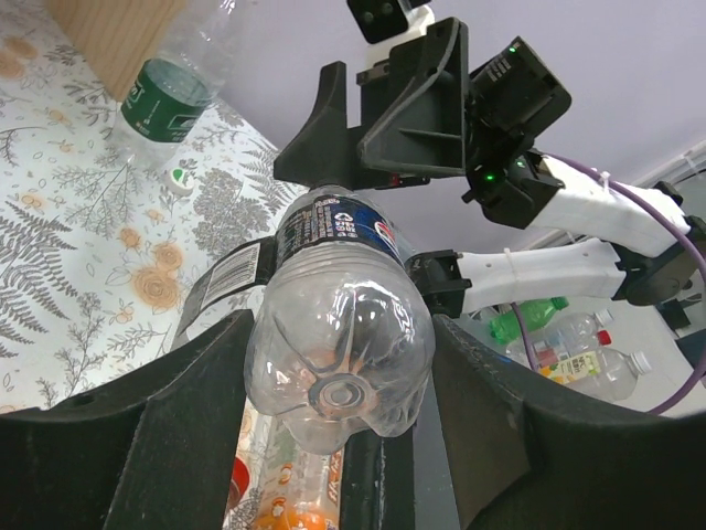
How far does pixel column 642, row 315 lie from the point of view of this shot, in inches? 91.1 inches.
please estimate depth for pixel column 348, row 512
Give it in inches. 16.3 inches.
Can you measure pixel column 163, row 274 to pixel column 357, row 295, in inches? 13.4 inches.
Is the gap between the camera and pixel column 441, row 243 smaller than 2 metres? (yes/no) Yes.
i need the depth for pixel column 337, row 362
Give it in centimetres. 11.8 centimetres.
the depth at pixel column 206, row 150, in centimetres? 56.4 centimetres.
